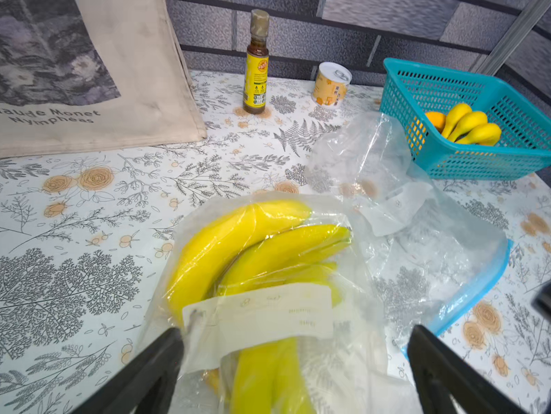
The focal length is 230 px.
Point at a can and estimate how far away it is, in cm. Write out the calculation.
Pixel: (333, 79)
Edges: (315, 81), (346, 89)
Apparent span = √((346 - 315)² + (89 - 81)²) = 32 px
Real span ≈ 6.8 cm
Distance = focal length × real span / apparent span = 230 × 6.8 / 32 = 48.9 cm
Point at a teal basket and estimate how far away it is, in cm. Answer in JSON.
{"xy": [423, 88], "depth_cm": 54.1}
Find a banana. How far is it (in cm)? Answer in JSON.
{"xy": [475, 118], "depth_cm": 45.1}
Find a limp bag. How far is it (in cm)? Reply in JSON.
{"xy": [436, 255], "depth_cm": 36.2}
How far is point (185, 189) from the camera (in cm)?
33.2
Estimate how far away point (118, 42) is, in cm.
26.1
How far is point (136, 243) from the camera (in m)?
0.277
